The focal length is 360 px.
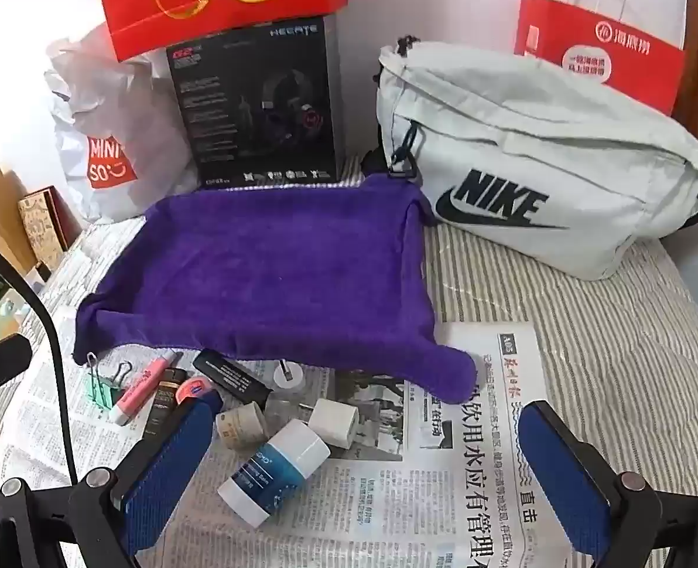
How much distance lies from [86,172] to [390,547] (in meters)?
0.565

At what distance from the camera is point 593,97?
27.0cm

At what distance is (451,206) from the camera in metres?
0.367

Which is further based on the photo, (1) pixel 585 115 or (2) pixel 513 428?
(1) pixel 585 115

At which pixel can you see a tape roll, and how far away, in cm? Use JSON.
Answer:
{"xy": [242, 427], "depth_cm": 22.9}

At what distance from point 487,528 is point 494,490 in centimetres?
2.9

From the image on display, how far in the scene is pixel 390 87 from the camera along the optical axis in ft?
1.108

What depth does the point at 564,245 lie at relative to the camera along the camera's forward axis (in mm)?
314

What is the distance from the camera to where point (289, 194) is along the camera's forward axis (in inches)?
16.38

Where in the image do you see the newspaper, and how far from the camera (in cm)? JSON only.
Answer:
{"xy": [417, 544], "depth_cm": 17.8}

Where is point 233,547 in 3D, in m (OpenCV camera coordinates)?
(-0.080, 0.174, 0.184)

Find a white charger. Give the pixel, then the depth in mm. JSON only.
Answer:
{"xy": [335, 422], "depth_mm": 229}

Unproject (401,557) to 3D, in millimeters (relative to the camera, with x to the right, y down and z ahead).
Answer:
(30, 168, 173)

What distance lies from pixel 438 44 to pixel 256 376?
0.387 meters

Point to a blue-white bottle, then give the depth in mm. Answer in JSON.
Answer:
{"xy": [274, 474], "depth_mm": 197}

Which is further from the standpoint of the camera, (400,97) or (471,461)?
(400,97)

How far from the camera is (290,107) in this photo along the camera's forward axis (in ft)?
1.347

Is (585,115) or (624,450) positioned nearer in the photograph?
(624,450)

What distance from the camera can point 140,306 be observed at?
0.347 m

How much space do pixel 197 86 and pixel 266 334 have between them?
346 millimetres

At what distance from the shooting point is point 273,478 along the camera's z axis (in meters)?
0.195
